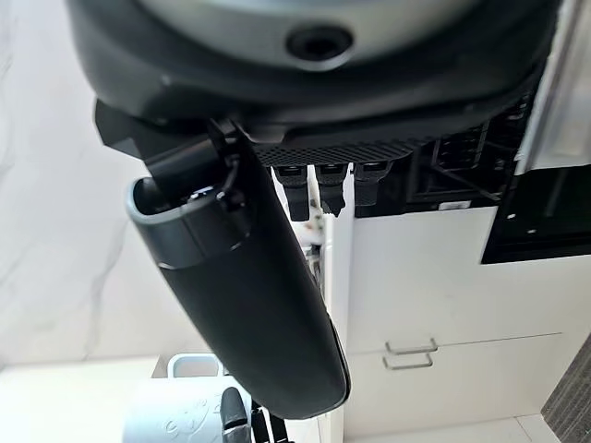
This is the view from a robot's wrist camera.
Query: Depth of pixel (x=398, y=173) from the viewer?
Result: 489 millimeters
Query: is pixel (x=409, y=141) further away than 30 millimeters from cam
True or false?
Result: true
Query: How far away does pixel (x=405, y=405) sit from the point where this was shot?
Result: 926 millimeters
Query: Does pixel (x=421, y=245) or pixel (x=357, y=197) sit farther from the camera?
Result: pixel (x=421, y=245)
